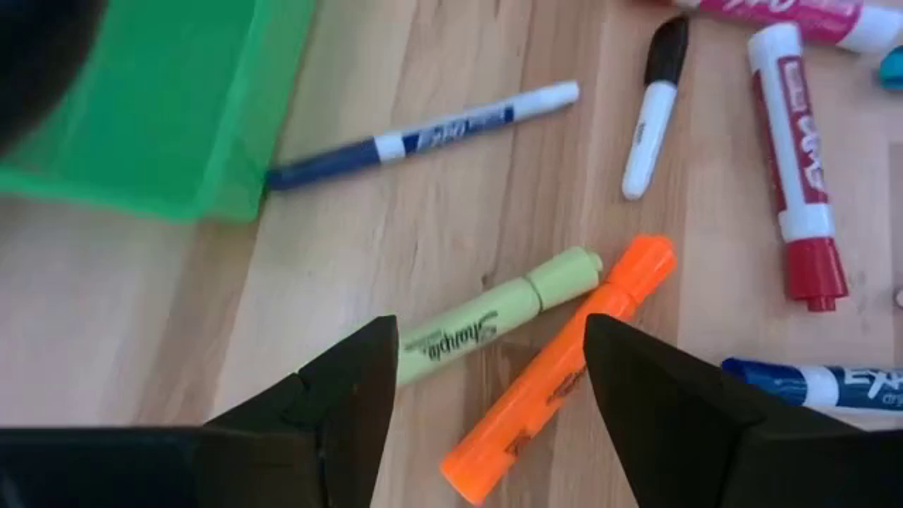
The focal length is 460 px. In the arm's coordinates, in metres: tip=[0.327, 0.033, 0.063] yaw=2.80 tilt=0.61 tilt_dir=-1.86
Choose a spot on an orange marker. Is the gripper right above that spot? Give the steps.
Orange marker: pixel (556, 370)
Where the gripper would land: (488, 354)
Error right in the picture ≈ 0.024 m
Error up in the picture ≈ -0.006 m
Picture right, in the arm's axes = (cos(yaw), sin(yaw)) = (cos(2.80), sin(2.80)) = (-0.942, 0.335)
Picture up, in the arm's axes = (-sin(yaw), cos(yaw)) = (-0.335, -0.942)
Move = error right * picture right + error up * picture up = 0.024 * (-0.942, 0.335) + (-0.006) * (-0.335, -0.942) = (-0.021, 0.014) m
New position = tip + move = (0.327, 0.033) + (-0.021, 0.014) = (0.306, 0.047) m
Length of the move = sqrt((-0.021)^2 + 0.014^2) = 0.025 m
Lined up (within 0.02 m)? 0.025 >= 0.02, so no
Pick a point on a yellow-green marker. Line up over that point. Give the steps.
Yellow-green marker: pixel (486, 318)
Where the gripper would land: (488, 354)
Error right in the picture ≈ -0.001 m
Error up in the picture ≈ 0.012 m
Picture right, in the arm's axes = (cos(yaw), sin(yaw)) = (cos(2.80), sin(2.80)) = (-0.942, 0.335)
Picture up, in the arm's axes = (-sin(yaw), cos(yaw)) = (-0.335, -0.942)
Move = error right * picture right + error up * picture up = -0.001 * (-0.942, 0.335) + 0.012 * (-0.335, -0.942) = (-0.003, -0.012) m
New position = tip + move = (0.327, 0.033) + (-0.003, -0.012) = (0.324, 0.021) m
Length of the move = sqrt((-0.003)^2 + (-0.012)^2) = 0.012 m
Already lined up (within 0.02 m)? 0.012 < 0.02, so yes
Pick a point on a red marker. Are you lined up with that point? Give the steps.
Red marker: pixel (793, 161)
Where the gripper would land: (488, 354)
Error right in the picture ≈ 0.123 m
Error up in the picture ≈ 0.074 m
Picture right, in the arm's axes = (cos(yaw), sin(yaw)) = (cos(2.80), sin(2.80)) = (-0.942, 0.335)
Picture up, in the arm's axes = (-sin(yaw), cos(yaw)) = (-0.335, -0.942)
Move = error right * picture right + error up * picture up = 0.123 * (-0.942, 0.335) + 0.074 * (-0.335, -0.942) = (-0.141, -0.029) m
New position = tip + move = (0.327, 0.033) + (-0.141, -0.029) = (0.186, 0.004) m
Length of the move = sqrt((-0.141)^2 + (-0.029)^2) = 0.144 m
Lined up (within 0.02 m)? 0.144 >= 0.02, so no
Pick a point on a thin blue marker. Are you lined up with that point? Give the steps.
Thin blue marker: pixel (422, 134)
Where the gripper would land: (488, 354)
Error right in the picture ≈ -0.026 m
Error up in the picture ≈ 0.087 m
Picture right, in the arm's axes = (cos(yaw), sin(yaw)) = (cos(2.80), sin(2.80)) = (-0.942, 0.335)
Picture up, in the arm's axes = (-sin(yaw), cos(yaw)) = (-0.335, -0.942)
Move = error right * picture right + error up * picture up = -0.026 * (-0.942, 0.335) + 0.087 * (-0.335, -0.942) = (-0.005, -0.091) m
New position = tip + move = (0.327, 0.033) + (-0.005, -0.091) = (0.322, -0.058) m
Length of the move = sqrt((-0.005)^2 + (-0.091)^2) = 0.091 m
Lined up (within 0.02 m)? 0.091 >= 0.02, so no
